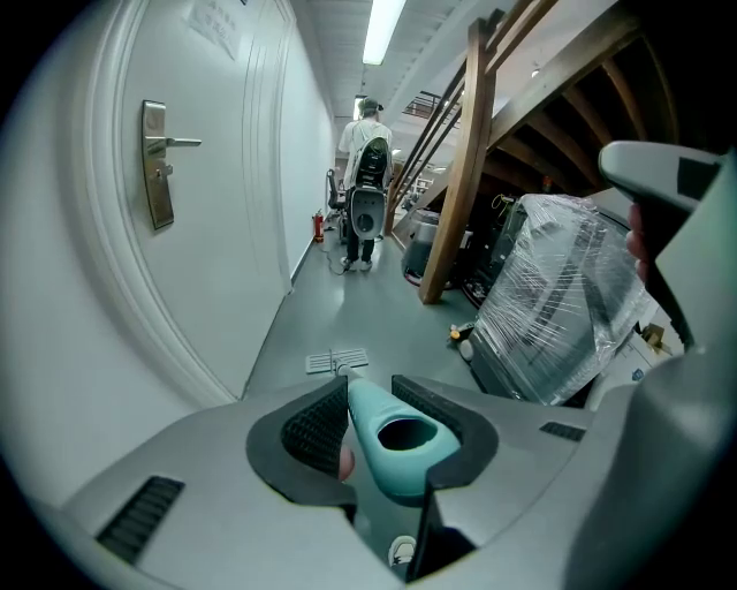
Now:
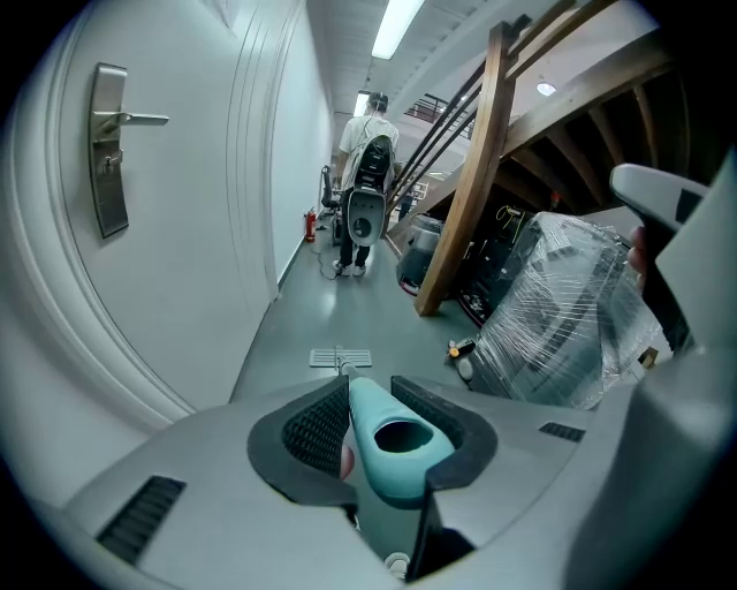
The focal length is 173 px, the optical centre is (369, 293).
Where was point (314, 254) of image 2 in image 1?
[324, 252]
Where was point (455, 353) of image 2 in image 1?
[456, 335]
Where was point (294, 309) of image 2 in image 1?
[306, 301]
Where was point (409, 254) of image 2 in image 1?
[411, 247]
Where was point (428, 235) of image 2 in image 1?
[428, 228]
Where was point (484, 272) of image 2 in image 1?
[485, 261]
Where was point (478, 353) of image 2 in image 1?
[476, 333]
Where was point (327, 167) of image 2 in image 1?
[332, 170]
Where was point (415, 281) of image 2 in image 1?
[418, 272]
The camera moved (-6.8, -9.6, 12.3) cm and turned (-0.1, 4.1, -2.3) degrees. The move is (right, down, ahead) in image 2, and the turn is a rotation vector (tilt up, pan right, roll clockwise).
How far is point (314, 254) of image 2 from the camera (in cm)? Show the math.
Same point in image 1: (324, 252)
Lens distortion: small
Without the rotation = (324, 252) rotated by (0.1, -4.1, 2.3) degrees = (312, 249)
Shift in y = 249 - 254 = -5 px, too small to triangulate
Estimated depth ≈ 243.5 cm
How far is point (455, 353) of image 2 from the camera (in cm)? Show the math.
Same point in image 1: (456, 335)
Lens distortion: too large to triangulate
Estimated depth ≈ 120.1 cm
